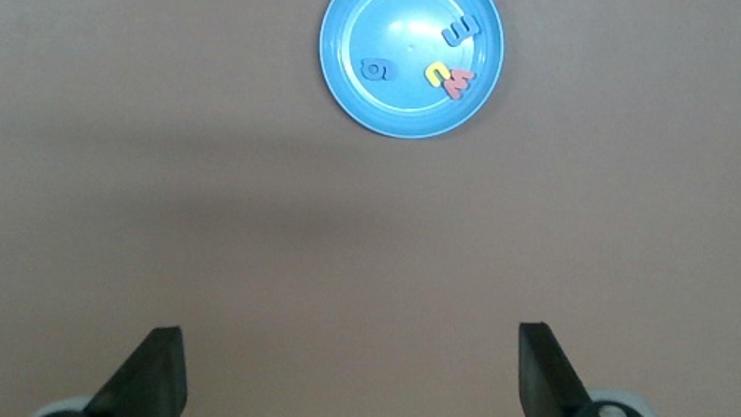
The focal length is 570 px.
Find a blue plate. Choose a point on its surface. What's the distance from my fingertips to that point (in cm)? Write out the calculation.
Where the fingertips would meet: at (353, 332), depth ≈ 16.4 cm
Blue plate: at (411, 38), depth ≈ 62.7 cm
Ahead = object depth - fingertip depth = 62.7 - 16.4 = 46.3 cm
Right of the fingertips ≈ 3.4 cm
Down from the fingertips ≈ -15.5 cm
Total distance = √(ahead² + right² + down²) = √(46.3² + 3.4² + (-15.5)²) = 48.9 cm
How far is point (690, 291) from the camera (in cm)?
66.2
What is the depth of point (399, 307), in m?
0.664
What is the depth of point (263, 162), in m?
0.647
